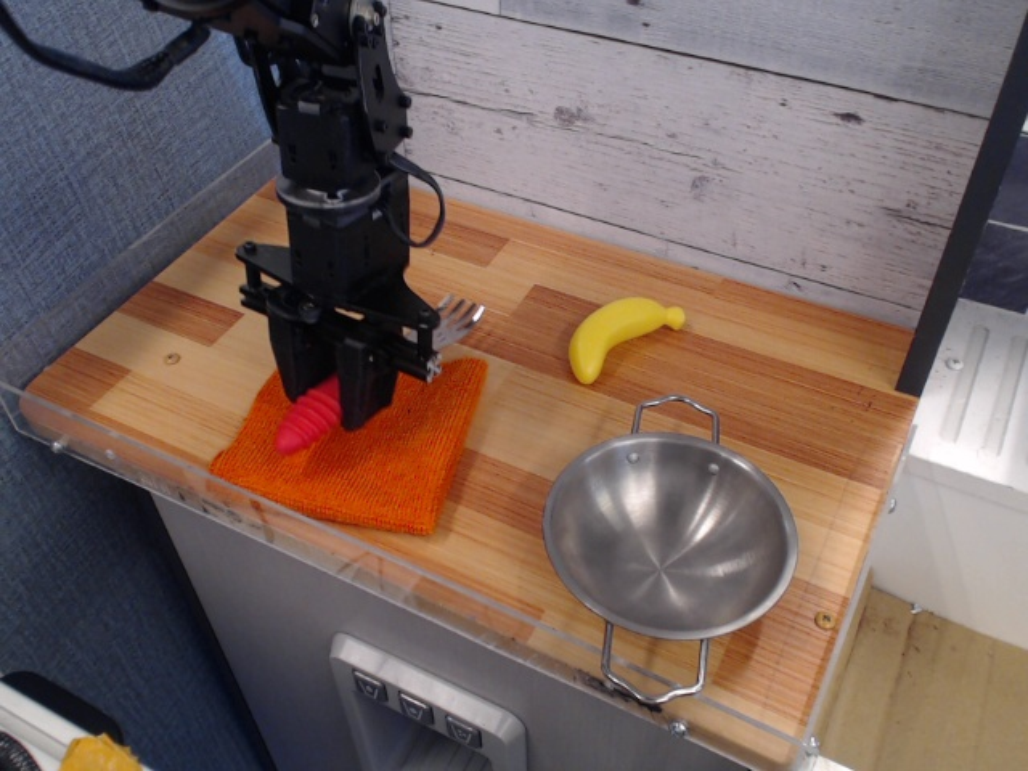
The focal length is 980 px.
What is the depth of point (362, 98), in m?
0.34
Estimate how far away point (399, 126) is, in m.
0.38
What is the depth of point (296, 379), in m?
0.43
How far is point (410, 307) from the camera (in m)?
0.39
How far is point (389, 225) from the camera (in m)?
0.40
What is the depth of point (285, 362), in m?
0.43
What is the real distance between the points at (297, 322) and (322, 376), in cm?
3.9
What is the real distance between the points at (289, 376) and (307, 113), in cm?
12.6
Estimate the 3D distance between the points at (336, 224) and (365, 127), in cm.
3.9
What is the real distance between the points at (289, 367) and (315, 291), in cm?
4.6
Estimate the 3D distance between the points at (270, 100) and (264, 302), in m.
0.09
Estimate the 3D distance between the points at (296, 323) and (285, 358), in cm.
1.7
